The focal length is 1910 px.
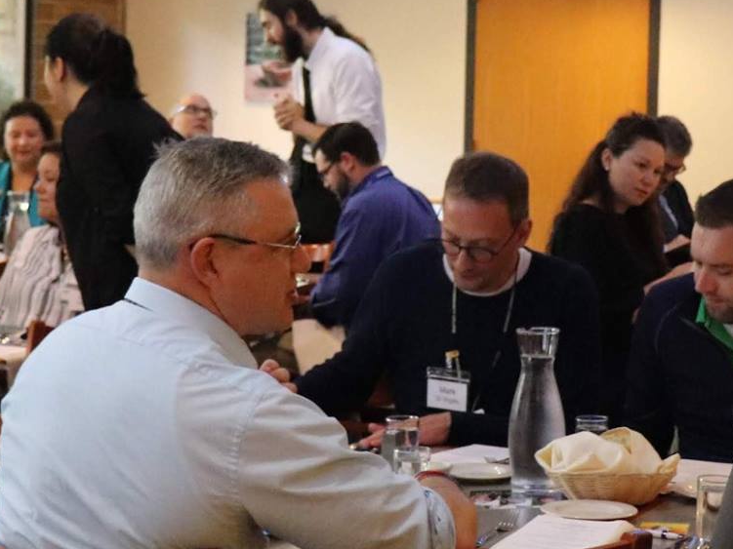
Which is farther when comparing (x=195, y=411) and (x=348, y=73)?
(x=348, y=73)

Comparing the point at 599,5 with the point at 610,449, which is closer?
the point at 610,449

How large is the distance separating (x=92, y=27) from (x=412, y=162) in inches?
209

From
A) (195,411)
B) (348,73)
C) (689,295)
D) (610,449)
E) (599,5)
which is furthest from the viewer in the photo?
(599,5)

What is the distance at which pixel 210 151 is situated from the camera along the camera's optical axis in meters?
2.94

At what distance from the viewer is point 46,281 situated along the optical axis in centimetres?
627

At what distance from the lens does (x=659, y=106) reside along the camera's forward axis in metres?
10.7

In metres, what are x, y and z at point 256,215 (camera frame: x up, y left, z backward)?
(0.09, 0.17, -2.91)

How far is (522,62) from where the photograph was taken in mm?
11070

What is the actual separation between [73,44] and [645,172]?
72.9 inches

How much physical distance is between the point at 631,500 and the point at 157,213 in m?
1.10

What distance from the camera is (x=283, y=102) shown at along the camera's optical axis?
8.28 metres

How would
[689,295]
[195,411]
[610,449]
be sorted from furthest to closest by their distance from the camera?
[689,295], [610,449], [195,411]

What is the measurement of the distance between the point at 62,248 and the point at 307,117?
95.8 inches

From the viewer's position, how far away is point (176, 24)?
477 inches

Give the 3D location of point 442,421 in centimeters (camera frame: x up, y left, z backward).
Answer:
(-32, -16, -412)

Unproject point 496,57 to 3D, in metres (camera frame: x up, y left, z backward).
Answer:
(1.26, -0.76, -11.14)

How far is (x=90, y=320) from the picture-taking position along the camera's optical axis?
286cm

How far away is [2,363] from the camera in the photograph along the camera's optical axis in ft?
17.9

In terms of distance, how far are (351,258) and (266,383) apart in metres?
3.62

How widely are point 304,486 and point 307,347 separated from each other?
345 centimetres

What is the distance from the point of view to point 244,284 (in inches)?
115

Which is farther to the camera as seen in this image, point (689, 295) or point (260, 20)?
point (260, 20)
